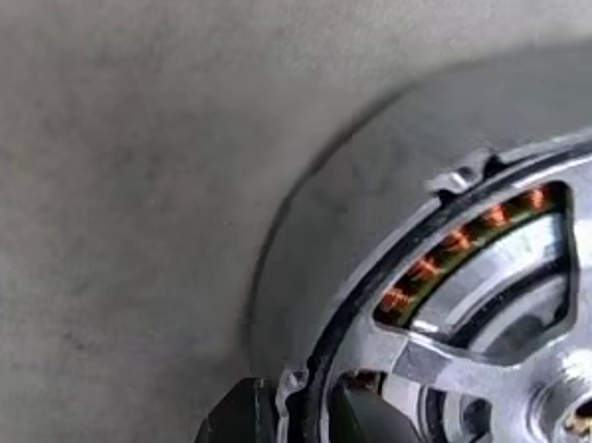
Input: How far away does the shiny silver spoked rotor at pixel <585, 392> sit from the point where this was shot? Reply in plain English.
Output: 0.101 m.
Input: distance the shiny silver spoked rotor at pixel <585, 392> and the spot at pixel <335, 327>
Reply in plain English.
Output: That's roughly 0.035 m.
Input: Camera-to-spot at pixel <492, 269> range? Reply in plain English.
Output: The spot at pixel <492, 269> sits about 0.096 m away.
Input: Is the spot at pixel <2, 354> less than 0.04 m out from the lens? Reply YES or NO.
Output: NO
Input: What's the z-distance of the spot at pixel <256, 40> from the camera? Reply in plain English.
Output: Approximately 0.097 m.
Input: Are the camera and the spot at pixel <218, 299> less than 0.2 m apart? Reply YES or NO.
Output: YES
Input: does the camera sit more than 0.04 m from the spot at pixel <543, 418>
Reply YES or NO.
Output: YES
